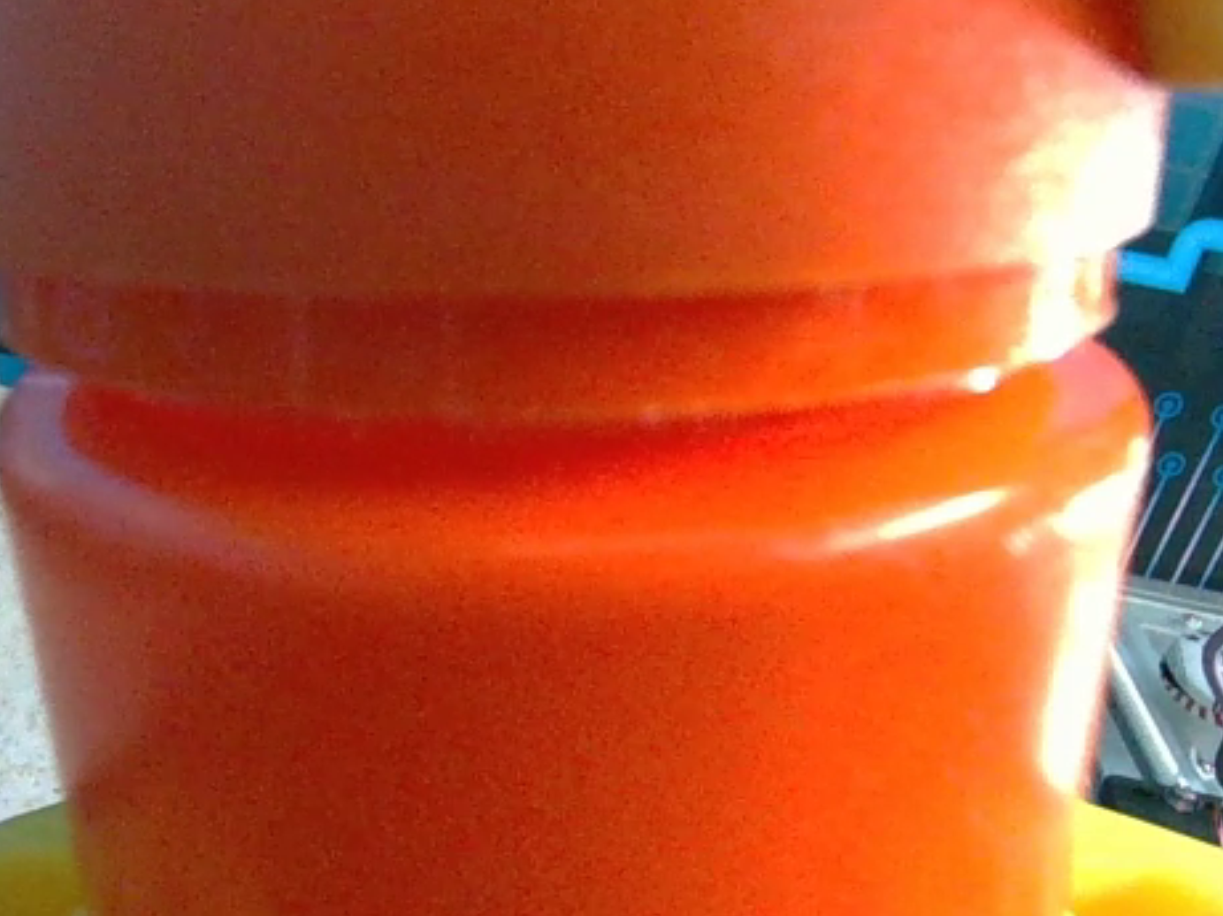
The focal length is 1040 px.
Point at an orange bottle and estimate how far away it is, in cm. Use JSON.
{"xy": [550, 227], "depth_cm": 4.3}
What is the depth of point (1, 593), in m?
0.507
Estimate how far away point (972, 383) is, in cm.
5.1
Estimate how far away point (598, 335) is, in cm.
4.4
